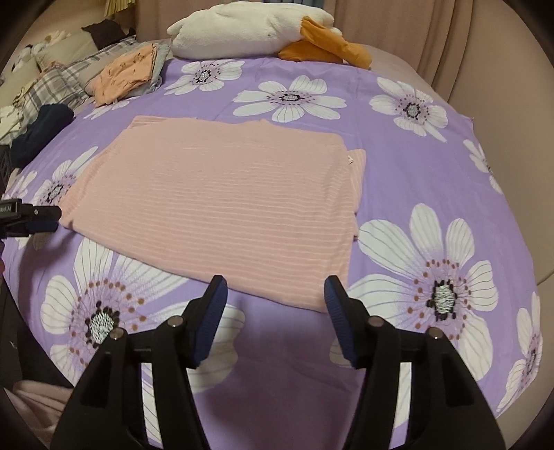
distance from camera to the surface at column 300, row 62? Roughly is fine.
0.44 metres

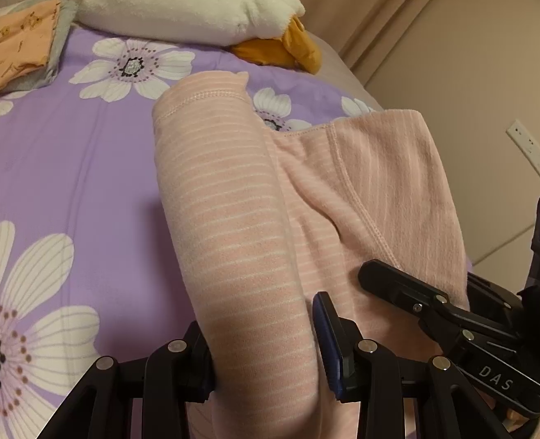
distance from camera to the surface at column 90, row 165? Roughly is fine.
0.23 metres

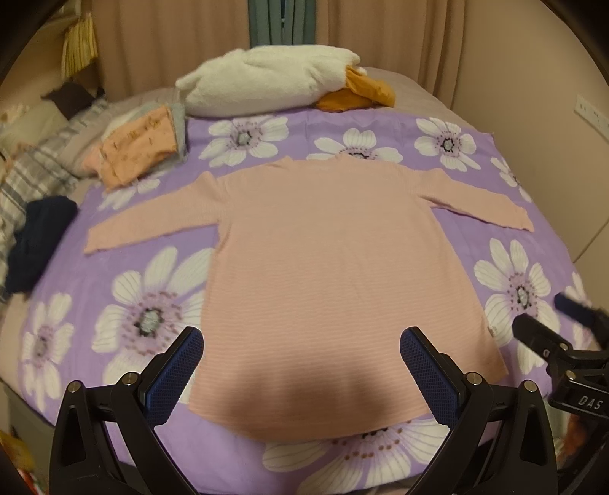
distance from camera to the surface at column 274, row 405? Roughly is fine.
0.21 metres

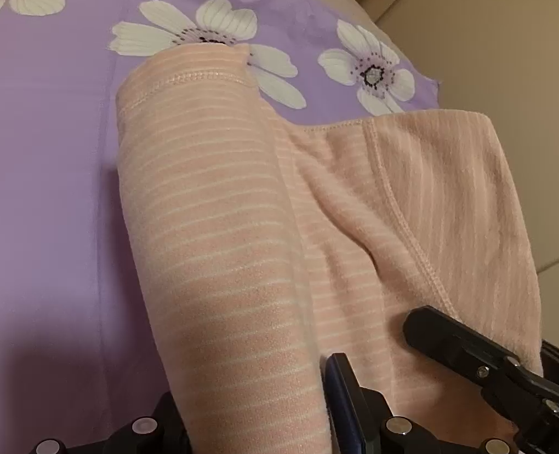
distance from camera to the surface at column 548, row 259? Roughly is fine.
0.74 metres

